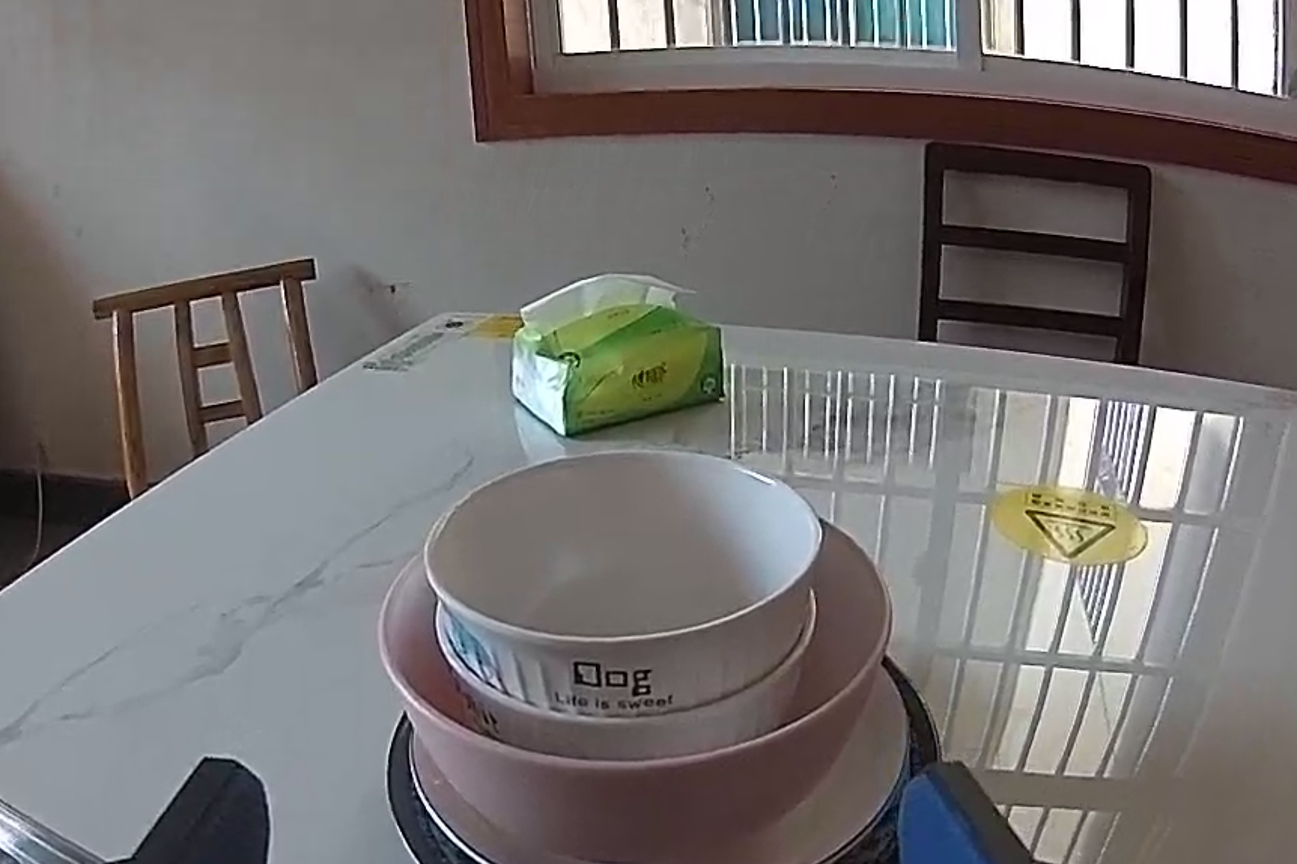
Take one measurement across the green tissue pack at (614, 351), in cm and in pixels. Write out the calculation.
Real size ≈ 10.3 cm
Opposite edges: (596, 278), (631, 419)
Apparent size = √((631 - 596)² + (419 - 278)²) = 145 px
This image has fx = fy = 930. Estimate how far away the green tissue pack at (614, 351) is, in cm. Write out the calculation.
Distance from the camera = focal length × real size / apparent size = 930 × 10.3 / 145 = 66.1 cm
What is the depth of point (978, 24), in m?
1.155
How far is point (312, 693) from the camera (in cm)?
40.1
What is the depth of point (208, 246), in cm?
162.9
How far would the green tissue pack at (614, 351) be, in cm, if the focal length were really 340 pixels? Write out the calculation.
Distance from the camera = focal length × real size / apparent size = 340 × 10.3 / 145 = 24.2 cm
